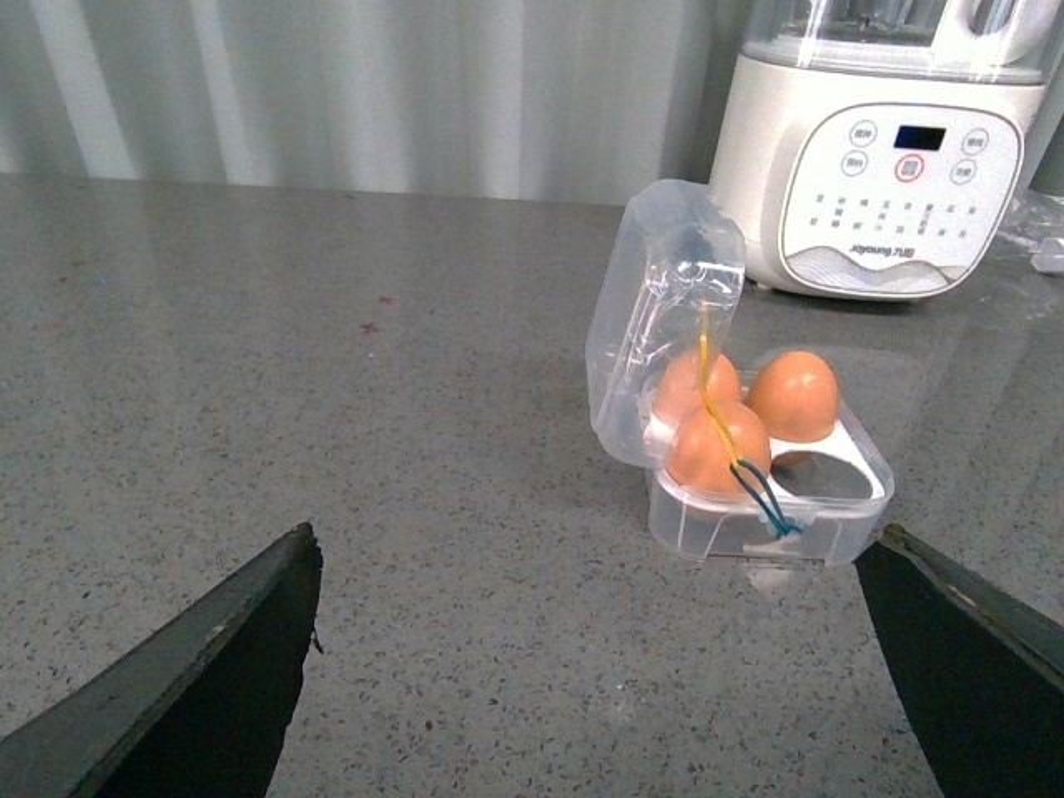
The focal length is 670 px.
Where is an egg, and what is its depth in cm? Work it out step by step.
Location: (792, 394)
Edge pixels: (771, 363), (826, 437)
Size in pixels = sqrt((826 - 771)^2 + (437 - 363)^2) = 92 px
True size ≈ 4.1 cm
Distance = focal length * true size / size in pixels = 670 * 4.1 / 92 = 29.9 cm
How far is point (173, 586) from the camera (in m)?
0.253
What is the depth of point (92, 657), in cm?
22.5
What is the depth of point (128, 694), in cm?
6.6
